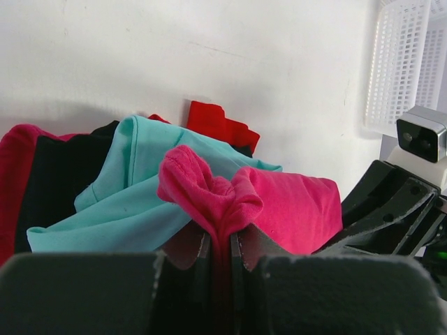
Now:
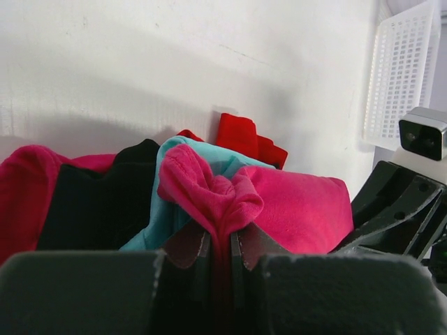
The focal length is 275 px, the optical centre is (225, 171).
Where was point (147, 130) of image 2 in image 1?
[122, 115]
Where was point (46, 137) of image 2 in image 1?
[38, 120]
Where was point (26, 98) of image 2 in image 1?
[22, 91]
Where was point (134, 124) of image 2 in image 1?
[110, 110]
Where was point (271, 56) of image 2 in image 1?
[245, 49]
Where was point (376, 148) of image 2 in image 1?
[382, 135]
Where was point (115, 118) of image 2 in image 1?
[94, 105]
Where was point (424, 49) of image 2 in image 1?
[423, 34]
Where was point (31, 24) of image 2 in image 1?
[23, 37]
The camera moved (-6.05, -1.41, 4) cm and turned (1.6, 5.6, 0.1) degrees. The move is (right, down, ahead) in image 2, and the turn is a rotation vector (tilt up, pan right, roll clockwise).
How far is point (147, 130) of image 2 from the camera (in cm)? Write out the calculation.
Match in image 1: (122, 115)
Lens distortion: small
With the camera's turn undone = (122, 115) rotated by (-1.6, -5.6, -0.1) degrees = (91, 121)
Parallax in x = 91 − 147 = -56 px
Pixels from centre = 91 − 225 = -134 px
Depth = (focal length × move right − pixels from centre × move ahead) / parallax = (275 × (-6.05) − (-134) × 4) / (-56) = (-1663.75 − (-536)) / (-56) = -1127.75 / (-56) = 20.1 cm
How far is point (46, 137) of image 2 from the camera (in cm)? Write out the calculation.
Match in image 1: (38, 120)
Lens distortion: small
With the camera's turn undone = (38, 120) rotated by (-1.6, -5.6, -0.1) degrees = (-3, 125)
Parallax in x = -3 − 46 = -49 px
Pixels from centre = -3 − 225 = -228 px
Depth = (focal length × move right − pixels from centre × move ahead) / parallax = (275 × (-6.05) − (-228) × 4) / (-49) = (-1663.75 − (-912)) / (-49) = -751.75 / (-49) = 15.3 cm
